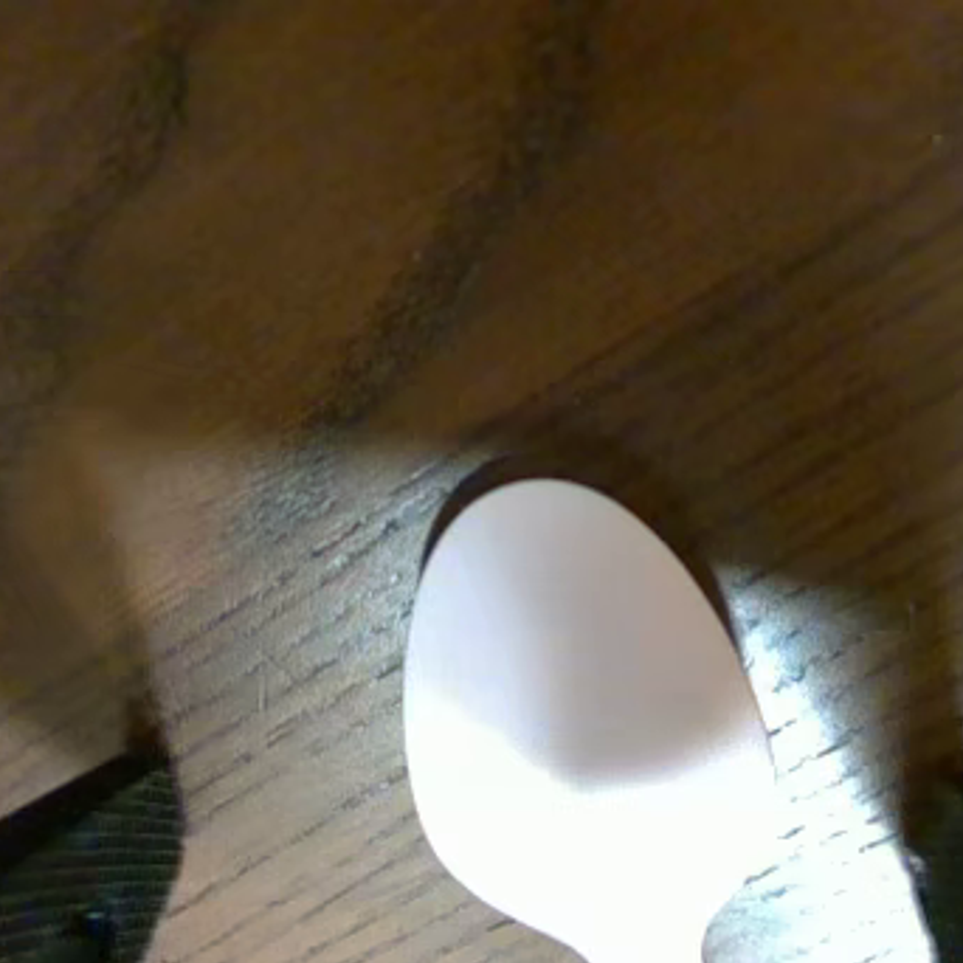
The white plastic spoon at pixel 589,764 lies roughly 0.5 inches from the fingertips.
